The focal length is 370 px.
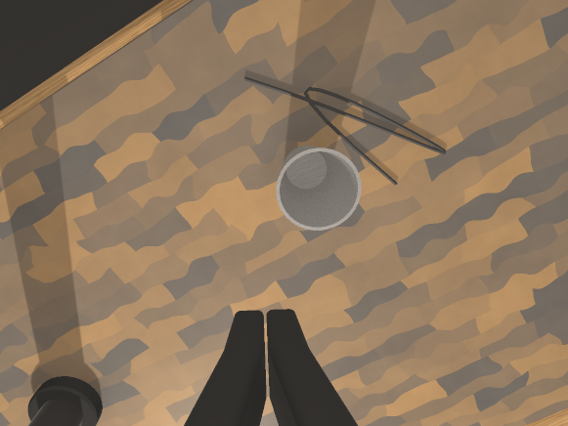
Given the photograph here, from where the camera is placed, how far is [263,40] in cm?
36.9

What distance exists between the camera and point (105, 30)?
1.10 metres

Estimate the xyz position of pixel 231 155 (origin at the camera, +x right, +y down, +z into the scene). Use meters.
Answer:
(-0.059, -0.063, 0.403)

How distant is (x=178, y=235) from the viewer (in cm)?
42.8

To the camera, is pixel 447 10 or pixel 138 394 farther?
pixel 138 394

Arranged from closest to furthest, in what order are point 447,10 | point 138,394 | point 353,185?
point 353,185 < point 447,10 < point 138,394

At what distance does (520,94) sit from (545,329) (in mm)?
295

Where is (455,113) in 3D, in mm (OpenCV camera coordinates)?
(181, -106, 402)

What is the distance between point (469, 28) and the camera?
14.84 inches

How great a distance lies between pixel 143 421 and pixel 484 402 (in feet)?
1.51

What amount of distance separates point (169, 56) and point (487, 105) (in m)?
0.34

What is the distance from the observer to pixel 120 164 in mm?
399

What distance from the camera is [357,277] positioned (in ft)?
1.50

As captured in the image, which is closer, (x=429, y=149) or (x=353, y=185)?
(x=353, y=185)

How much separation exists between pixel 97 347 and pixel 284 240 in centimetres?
28.0

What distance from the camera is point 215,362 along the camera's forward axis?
0.48 m

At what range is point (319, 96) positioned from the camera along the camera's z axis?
0.39m

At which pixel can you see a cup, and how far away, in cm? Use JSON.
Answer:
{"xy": [318, 188], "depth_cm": 40.7}
